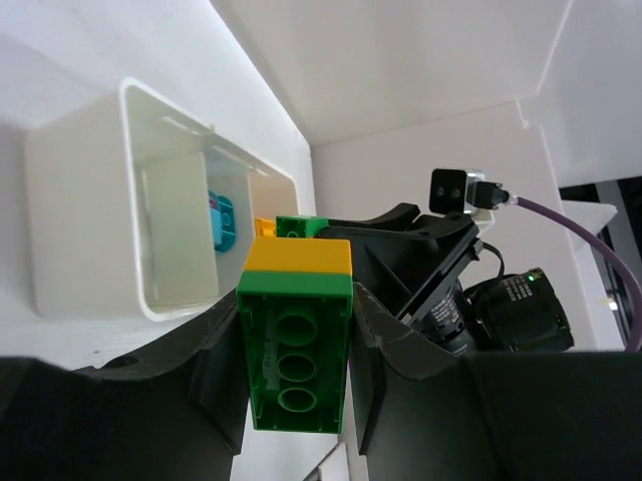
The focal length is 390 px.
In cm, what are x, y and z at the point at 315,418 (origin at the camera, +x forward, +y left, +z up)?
(13.1, 0.3, -5.8)

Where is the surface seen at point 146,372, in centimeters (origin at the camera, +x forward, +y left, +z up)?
(6.4, 2.9, -2.1)

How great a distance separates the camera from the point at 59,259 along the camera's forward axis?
237 mm

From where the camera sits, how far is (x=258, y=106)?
0.672 m

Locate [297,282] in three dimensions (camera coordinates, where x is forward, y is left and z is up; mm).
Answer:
(110, 7, -10)

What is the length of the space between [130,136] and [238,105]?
1.053 feet

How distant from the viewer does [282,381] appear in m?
0.126

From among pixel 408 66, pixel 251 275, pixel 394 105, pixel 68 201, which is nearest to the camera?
pixel 251 275

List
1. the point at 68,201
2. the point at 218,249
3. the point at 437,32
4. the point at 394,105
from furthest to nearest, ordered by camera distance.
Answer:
1. the point at 394,105
2. the point at 437,32
3. the point at 218,249
4. the point at 68,201

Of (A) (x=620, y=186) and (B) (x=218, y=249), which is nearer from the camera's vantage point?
(B) (x=218, y=249)

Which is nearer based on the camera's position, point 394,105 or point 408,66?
point 408,66

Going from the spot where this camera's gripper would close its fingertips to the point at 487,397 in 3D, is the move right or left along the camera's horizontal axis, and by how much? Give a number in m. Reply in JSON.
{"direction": "right", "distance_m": 0.021}

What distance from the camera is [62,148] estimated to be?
0.761 feet

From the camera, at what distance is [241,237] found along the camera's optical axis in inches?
16.15

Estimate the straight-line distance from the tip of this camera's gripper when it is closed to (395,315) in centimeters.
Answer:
13.6

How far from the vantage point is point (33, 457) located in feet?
0.118

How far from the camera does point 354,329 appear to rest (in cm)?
11.2

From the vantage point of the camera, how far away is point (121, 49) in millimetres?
354

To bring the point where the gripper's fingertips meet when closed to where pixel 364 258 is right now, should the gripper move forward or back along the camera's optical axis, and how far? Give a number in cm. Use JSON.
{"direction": "forward", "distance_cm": 11.5}

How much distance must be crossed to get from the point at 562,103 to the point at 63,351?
115.5cm

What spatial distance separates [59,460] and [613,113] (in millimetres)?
1351

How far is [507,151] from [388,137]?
0.910 feet

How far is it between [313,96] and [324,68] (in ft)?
0.285

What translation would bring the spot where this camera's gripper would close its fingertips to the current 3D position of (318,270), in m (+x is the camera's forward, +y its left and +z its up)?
(-0.033, -0.004, 0.009)

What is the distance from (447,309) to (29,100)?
1.103ft

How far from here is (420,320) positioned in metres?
0.291

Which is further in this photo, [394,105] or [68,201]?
[394,105]
